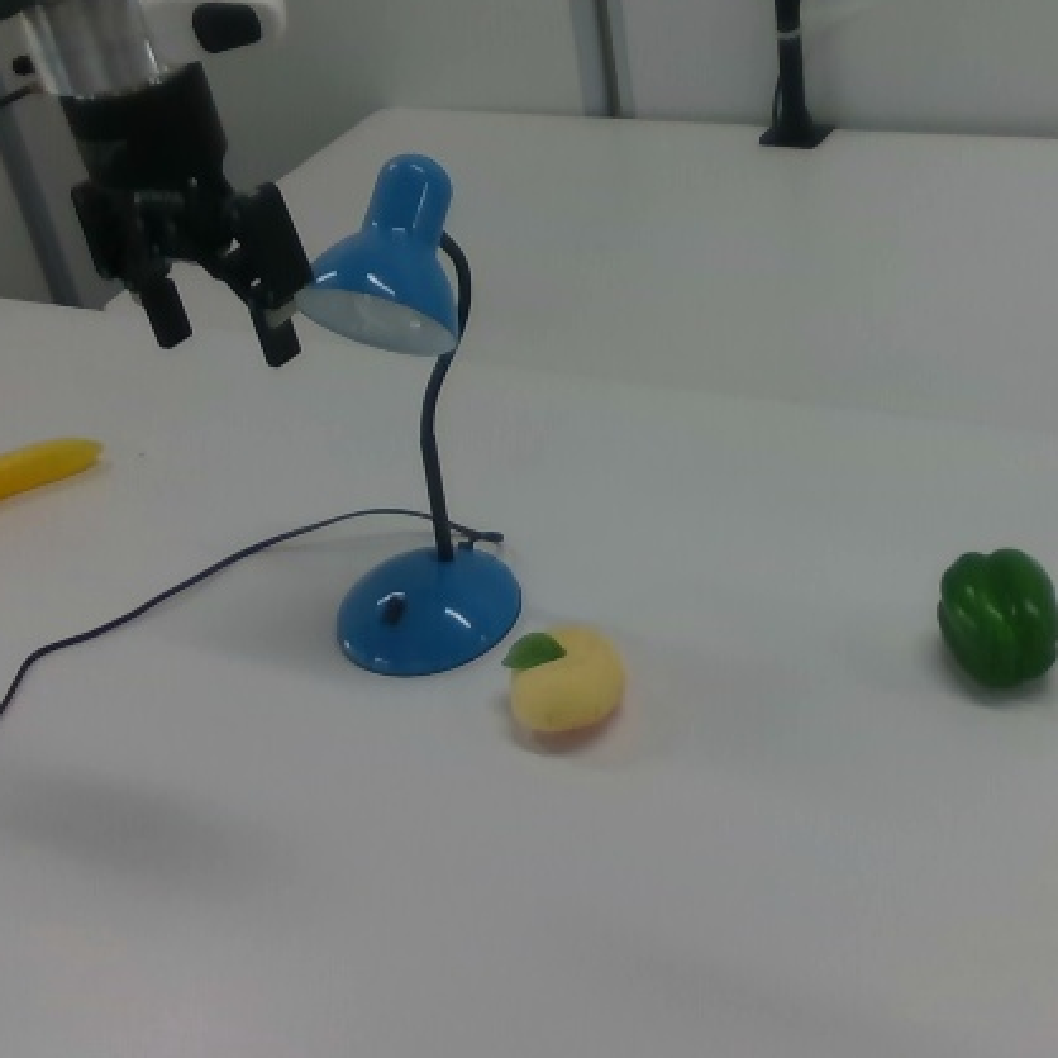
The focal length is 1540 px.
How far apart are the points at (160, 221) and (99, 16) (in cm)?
12.7
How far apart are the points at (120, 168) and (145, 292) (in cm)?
11.4
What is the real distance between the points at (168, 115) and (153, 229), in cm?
8.0
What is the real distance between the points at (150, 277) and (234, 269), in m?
0.088
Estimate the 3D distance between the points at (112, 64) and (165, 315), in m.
0.182
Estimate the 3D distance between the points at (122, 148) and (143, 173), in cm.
1.6
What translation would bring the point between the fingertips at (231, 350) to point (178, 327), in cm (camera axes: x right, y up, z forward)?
-3.7, 1.5, 2.0
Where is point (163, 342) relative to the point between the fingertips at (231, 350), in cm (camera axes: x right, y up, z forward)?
-4.4, 0.5, 1.3
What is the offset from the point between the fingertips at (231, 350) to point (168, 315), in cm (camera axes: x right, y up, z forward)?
-4.0, 2.2, 1.2
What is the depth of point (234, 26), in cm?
77.5
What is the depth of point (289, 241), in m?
0.823
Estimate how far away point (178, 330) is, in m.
0.913
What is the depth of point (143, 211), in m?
0.843
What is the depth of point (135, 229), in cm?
84.4
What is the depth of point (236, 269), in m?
0.832
